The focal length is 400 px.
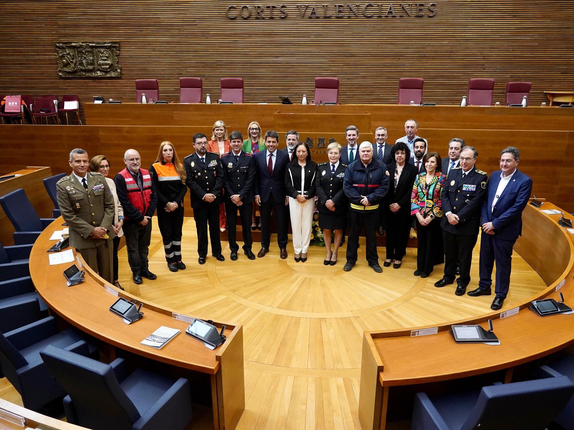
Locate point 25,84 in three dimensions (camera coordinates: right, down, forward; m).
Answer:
(-6.61, -3.31, 10.13)

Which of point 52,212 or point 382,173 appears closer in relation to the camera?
point 382,173

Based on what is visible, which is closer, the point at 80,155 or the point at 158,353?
the point at 158,353

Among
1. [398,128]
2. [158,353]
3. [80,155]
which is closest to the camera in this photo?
[158,353]

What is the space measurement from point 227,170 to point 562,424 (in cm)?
389

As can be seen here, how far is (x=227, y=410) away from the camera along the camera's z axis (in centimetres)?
241

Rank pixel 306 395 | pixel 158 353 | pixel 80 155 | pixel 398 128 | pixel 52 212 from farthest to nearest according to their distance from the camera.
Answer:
pixel 398 128
pixel 52 212
pixel 80 155
pixel 306 395
pixel 158 353

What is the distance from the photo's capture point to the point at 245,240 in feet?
17.1

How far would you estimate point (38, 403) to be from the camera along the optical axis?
2.56 m

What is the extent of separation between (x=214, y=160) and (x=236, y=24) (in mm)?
5781

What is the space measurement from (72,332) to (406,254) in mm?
3991

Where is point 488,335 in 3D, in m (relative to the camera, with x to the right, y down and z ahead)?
(1.23, 0.74, 2.44)

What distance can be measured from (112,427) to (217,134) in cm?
365

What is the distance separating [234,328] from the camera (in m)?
2.50

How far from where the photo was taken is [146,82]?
321 inches

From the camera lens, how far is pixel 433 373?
7.05 ft

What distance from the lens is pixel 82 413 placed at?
2.21m

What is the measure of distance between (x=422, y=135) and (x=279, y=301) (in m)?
3.83

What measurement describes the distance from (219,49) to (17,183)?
5.43m

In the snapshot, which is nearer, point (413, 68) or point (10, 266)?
point (10, 266)

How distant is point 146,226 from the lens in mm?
4455

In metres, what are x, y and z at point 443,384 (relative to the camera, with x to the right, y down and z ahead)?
(0.96, 1.04, 2.44)

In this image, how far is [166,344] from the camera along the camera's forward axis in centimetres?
239
